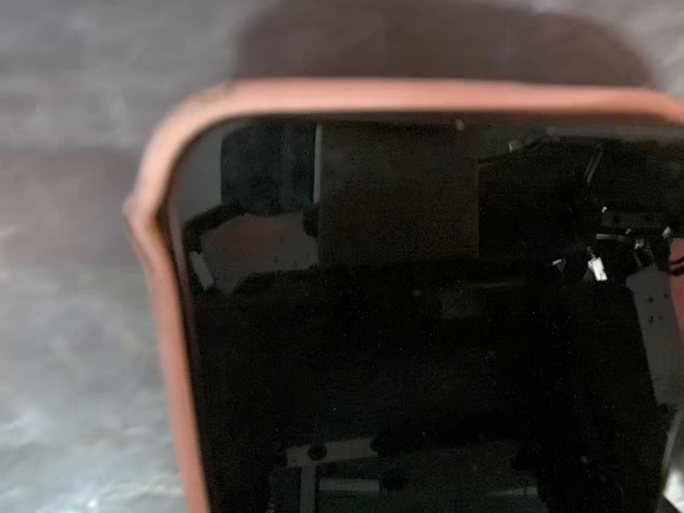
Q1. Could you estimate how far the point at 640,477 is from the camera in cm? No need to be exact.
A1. approximately 6 centimeters

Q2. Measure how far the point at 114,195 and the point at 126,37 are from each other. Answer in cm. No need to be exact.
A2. approximately 2 centimeters

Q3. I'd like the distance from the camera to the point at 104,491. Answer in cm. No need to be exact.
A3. approximately 10 centimeters

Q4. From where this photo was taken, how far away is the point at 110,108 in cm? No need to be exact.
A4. approximately 7 centimeters

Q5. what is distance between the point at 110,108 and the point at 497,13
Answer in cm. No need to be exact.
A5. approximately 5 centimeters

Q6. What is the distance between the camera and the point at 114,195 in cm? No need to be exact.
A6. approximately 7 centimeters

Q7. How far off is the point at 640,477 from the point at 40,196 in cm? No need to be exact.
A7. approximately 10 centimeters

